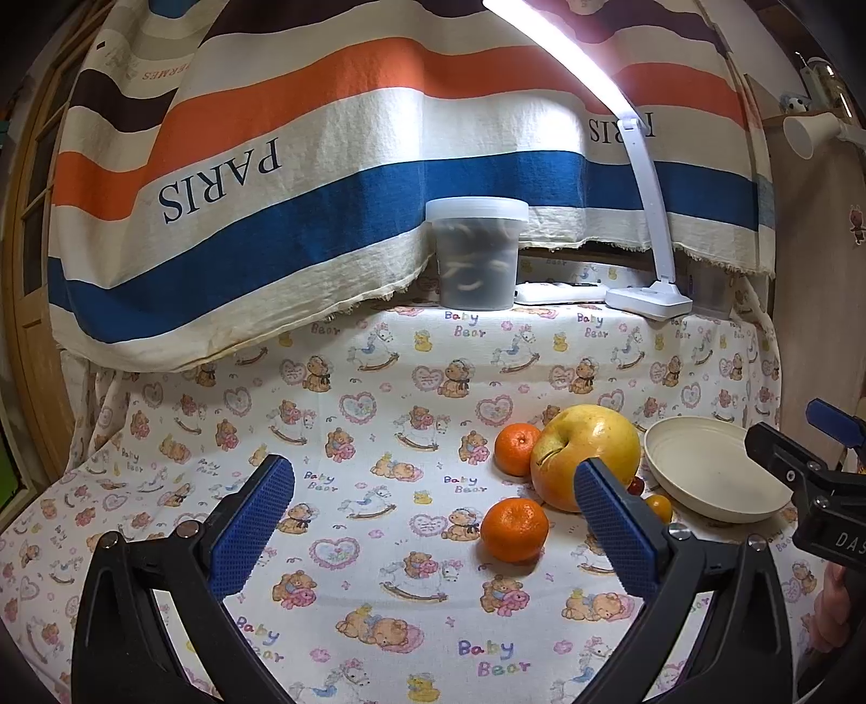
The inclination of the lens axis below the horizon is 15°.
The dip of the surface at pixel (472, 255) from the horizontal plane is 82°.
